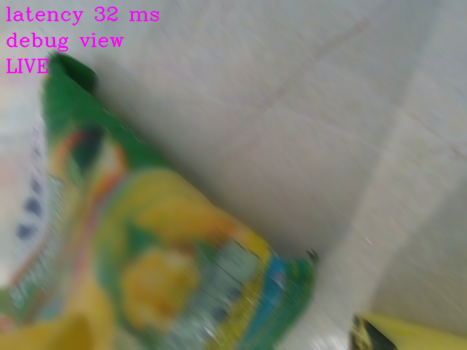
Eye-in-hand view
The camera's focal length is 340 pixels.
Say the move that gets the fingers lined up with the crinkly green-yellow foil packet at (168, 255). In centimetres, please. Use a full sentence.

Centering the claw on the crinkly green-yellow foil packet at (168, 255) means moving it 1.5 centimetres left and 1.7 centimetres up.

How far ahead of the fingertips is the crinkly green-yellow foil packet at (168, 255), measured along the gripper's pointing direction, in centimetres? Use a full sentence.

Along the tool axis, the crinkly green-yellow foil packet at (168, 255) sits beyond the tool tip by 1.2 centimetres.

